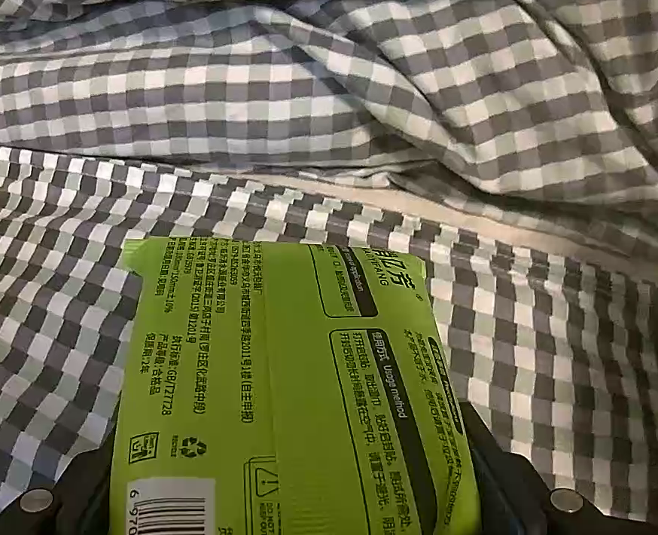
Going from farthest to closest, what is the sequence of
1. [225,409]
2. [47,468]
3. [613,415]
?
[613,415]
[47,468]
[225,409]

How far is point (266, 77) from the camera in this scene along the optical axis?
0.200 meters

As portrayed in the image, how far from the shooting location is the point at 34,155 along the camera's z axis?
0.708ft

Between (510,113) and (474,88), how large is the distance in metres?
0.019

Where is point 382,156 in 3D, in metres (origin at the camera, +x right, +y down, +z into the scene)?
(0.026, -0.054, 0.220)

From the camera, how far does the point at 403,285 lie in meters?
0.129

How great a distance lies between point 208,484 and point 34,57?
237 millimetres

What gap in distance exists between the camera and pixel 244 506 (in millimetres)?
72

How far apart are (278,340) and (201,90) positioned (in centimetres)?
14.6

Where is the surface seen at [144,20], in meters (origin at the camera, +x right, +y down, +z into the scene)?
(-0.088, -0.122, 0.192)

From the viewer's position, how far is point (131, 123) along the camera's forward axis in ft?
0.680

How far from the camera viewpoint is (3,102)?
198mm

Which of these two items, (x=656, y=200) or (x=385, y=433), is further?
(x=656, y=200)

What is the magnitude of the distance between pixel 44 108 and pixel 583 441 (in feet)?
0.965

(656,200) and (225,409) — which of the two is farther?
(656,200)

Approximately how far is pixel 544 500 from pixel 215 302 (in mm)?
87

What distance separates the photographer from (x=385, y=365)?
0.338 feet

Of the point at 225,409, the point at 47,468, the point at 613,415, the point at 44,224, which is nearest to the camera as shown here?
the point at 225,409

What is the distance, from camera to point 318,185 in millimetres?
222

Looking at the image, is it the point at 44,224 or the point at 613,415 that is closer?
the point at 613,415

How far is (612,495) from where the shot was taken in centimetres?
13.6

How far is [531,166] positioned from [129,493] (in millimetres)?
196

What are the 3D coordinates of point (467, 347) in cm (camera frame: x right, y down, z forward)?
(5.4, 3.1, 17.2)
